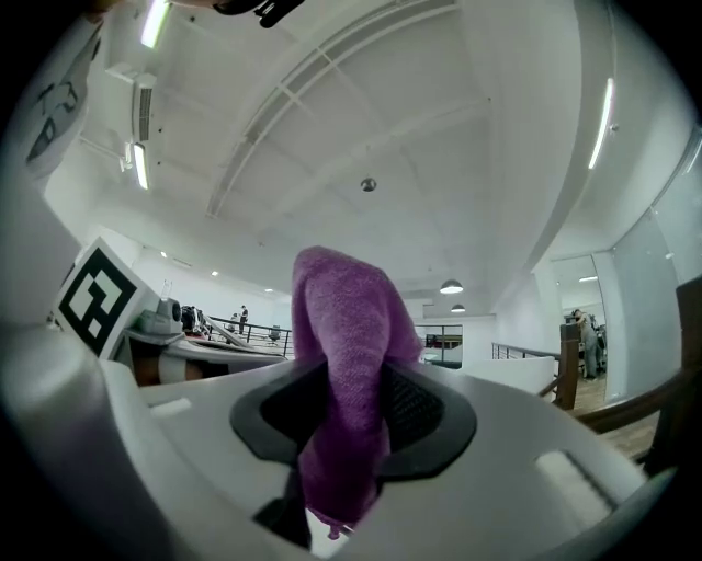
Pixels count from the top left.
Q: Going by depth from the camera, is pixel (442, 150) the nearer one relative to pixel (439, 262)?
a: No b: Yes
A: b
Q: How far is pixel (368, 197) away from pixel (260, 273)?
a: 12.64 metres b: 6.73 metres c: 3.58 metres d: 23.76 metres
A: c
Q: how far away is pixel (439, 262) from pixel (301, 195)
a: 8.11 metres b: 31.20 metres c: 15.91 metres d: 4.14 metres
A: d
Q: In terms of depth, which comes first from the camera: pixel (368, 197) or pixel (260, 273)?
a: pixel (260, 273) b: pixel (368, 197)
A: b
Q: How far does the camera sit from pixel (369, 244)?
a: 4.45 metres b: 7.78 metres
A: a
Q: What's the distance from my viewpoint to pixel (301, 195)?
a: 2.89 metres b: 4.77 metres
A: a
